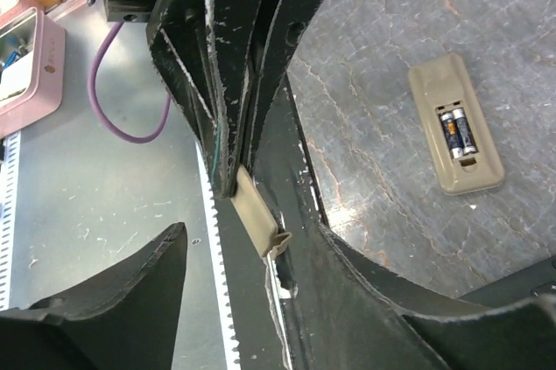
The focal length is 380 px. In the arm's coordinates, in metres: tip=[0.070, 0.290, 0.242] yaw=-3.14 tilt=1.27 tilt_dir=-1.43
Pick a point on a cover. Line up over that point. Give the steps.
Cover: pixel (256, 212)
Spot straight below the gripper: (259, 235)
Offset right in the picture ≈ -0.001 m
Offset up in the picture ≈ 0.010 m
Picture right, in the arm's axes = (cos(yaw), sin(yaw)) = (cos(-3.14), sin(-3.14)) = (-1.000, -0.002)
Picture up, in the arm's axes = (-sin(yaw), cos(yaw)) = (0.002, -1.000)
Move = offset right × picture right + offset up × picture up = -0.001 × (-1.000, -0.002) + 0.010 × (0.002, -1.000) = (0.001, -0.010) m
Goal = tip + move = (0.070, 0.290) + (0.001, -0.010) = (0.071, 0.280) m
Distance to move = √(0.001² + (-0.010)²) = 0.010 m
Already lined up (within 0.02 m)? 0.010 < 0.02, so yes
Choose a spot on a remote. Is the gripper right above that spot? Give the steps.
Remote: pixel (468, 171)
Spot straight below the gripper: (259, 235)
Offset right in the picture ≈ 0.107 m
Offset up in the picture ≈ 0.083 m
Picture right, in the arm's axes = (cos(yaw), sin(yaw)) = (cos(-3.14), sin(-3.14)) = (-1.000, -0.002)
Picture up, in the arm's axes = (-sin(yaw), cos(yaw)) = (0.002, -1.000)
Move = offset right × picture right + offset up × picture up = 0.107 × (-1.000, -0.002) + 0.083 × (0.002, -1.000) = (-0.107, -0.083) m
Goal = tip + move = (0.070, 0.290) + (-0.107, -0.083) = (-0.037, 0.207) m
Distance to move = √((-0.107)² + (-0.083)²) = 0.135 m
Lined up (within 0.02 m)? 0.135 ≥ 0.02, so no
